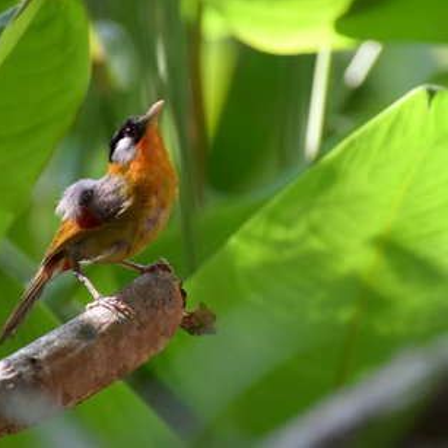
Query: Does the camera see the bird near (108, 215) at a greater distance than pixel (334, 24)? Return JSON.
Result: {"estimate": false}
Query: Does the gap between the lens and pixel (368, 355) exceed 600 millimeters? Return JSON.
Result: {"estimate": true}
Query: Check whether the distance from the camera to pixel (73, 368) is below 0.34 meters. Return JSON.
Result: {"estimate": false}
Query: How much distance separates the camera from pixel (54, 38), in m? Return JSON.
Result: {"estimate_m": 0.815}
